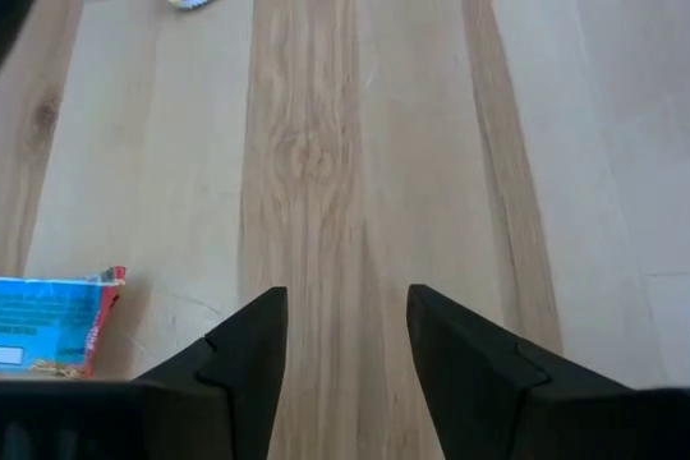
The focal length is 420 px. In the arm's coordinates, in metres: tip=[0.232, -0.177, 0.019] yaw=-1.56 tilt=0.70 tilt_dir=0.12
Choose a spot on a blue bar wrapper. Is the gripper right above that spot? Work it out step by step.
Blue bar wrapper: pixel (4, 325)
Where the gripper would land: (351, 323)
Offset right in the image ≈ -0.118 m
Offset up in the image ≈ -0.001 m
Image right, in the arm's axes = (cos(yaw), sin(yaw)) = (cos(-1.56), sin(-1.56)) = (0.011, -1.000)
Image up, in the arm's axes = (-sin(yaw), cos(yaw)) = (1.000, 0.011)
Move = offset right × image right + offset up × image up = -0.118 × (0.011, -1.000) + (-0.001) × (1.000, 0.011) = (-0.002, 0.118) m
Target = tip + move = (0.232, -0.177) + (-0.002, 0.118) = (0.230, -0.059) m
Distance to move = √((-0.002)² + 0.118²) = 0.118 m
Lined up (within 0.02 m)? 0.118 ≥ 0.02, so no
